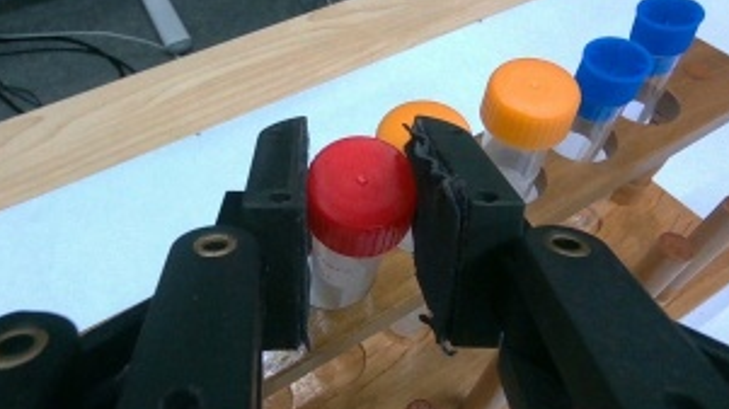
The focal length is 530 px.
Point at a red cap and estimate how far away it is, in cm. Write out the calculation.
Position in the image: (362, 189)
Endpoints: (362, 136), (362, 255)
Apparent size = 255 - 136 = 119 px
True size: about 2.0 cm
Depth = focal length * true size / apparent size = 530 * 2.0 / 119 = 8.9 cm
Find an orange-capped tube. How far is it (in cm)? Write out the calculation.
Position in the image: (534, 93)
Endpoints: (483, 104), (558, 141)
Apparent size = sqrt((558 - 483)^2 + (141 - 104)^2) = 84 px
True size: about 1.9 cm
Depth = focal length * true size / apparent size = 530 * 1.9 / 84 = 12.0 cm
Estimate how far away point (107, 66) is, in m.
1.355
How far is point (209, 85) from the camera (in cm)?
35.1
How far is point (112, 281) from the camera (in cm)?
23.2
